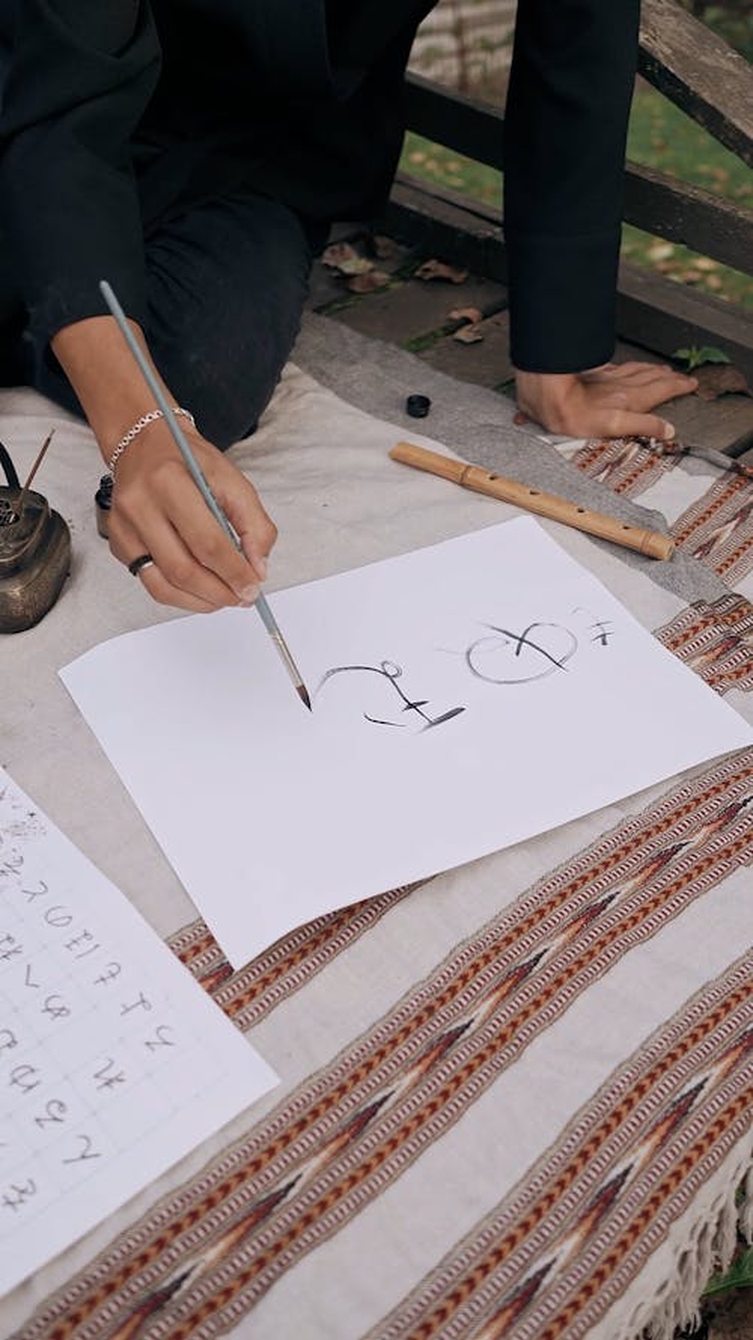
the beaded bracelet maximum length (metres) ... 0.06
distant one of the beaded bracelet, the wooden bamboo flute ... wooden bamboo flute
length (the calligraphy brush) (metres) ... 0.28
